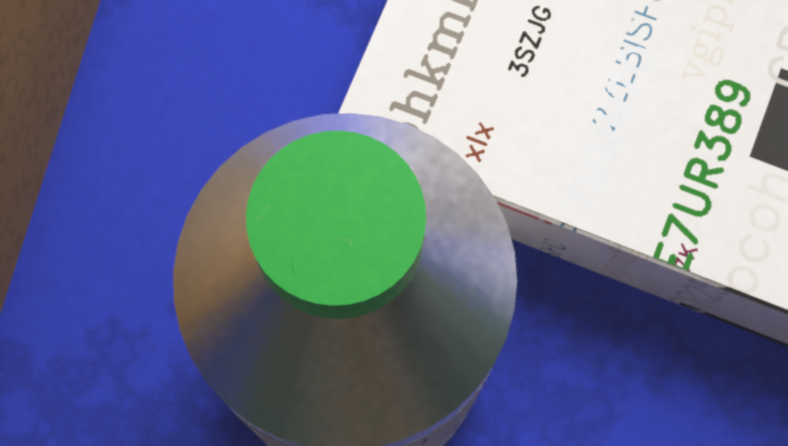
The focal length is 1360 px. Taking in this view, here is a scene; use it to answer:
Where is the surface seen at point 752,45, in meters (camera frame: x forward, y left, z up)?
(0.370, -0.097, 0.048)

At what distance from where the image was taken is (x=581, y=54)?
14.55 inches

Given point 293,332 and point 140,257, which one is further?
point 140,257

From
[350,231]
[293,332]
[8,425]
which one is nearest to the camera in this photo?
[350,231]

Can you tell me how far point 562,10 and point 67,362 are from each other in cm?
16.9

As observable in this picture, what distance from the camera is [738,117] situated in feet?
1.199

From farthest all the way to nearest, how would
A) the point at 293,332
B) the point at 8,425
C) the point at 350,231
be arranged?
the point at 8,425 → the point at 293,332 → the point at 350,231

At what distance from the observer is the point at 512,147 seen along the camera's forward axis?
14.29 inches

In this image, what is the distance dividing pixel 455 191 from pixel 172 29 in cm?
16.9

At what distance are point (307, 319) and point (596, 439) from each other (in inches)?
6.25

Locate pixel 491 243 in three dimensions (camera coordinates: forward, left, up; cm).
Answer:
(26.8, -1.9, -0.4)

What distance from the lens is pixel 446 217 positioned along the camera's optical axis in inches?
10.07

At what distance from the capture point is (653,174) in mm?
361

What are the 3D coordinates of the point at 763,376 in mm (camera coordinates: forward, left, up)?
(382, -104, -43)

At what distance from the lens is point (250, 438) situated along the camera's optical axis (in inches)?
14.84

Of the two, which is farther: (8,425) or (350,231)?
(8,425)

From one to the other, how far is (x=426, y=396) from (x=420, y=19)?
142mm

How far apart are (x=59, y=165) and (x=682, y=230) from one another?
178 mm

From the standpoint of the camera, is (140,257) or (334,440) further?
(140,257)

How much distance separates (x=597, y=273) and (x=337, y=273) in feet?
0.584

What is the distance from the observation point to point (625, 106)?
366 millimetres

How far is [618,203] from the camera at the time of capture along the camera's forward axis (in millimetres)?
359

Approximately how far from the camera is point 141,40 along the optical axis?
0.405 metres
